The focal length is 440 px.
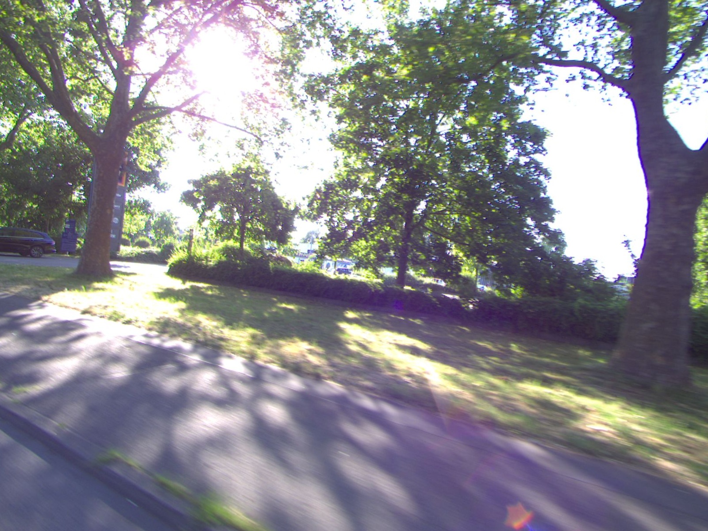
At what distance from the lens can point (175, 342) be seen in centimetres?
717

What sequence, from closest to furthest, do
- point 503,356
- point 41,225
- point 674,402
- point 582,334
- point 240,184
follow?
point 674,402 < point 503,356 < point 582,334 < point 240,184 < point 41,225

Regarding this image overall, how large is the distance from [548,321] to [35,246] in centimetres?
2542

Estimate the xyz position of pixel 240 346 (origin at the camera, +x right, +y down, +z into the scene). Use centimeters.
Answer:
(-189, 131, 729)

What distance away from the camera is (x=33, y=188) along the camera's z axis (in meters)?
29.2

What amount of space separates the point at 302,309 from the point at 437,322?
4.81 m

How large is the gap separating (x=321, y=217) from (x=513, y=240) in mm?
10012

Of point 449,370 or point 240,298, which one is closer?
point 449,370

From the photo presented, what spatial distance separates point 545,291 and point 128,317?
43.1 feet

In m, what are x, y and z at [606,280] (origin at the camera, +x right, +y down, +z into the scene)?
(8.31, 0.48, 14.29)

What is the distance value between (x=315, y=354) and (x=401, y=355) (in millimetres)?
2029

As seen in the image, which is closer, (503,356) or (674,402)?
(674,402)

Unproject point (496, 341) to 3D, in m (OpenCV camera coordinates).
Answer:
(4.00, 2.07, 12.21)

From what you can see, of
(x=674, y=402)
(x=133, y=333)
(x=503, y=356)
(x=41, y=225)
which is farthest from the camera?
(x=41, y=225)

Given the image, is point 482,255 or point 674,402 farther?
point 482,255

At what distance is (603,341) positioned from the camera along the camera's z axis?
1275 cm

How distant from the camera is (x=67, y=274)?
1785cm

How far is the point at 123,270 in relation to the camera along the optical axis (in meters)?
24.2

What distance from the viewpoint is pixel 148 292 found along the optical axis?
50.1ft

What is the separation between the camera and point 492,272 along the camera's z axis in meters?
15.6

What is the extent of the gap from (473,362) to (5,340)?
7.76 metres

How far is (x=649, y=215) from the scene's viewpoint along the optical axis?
23.5 feet

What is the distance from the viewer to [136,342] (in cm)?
699
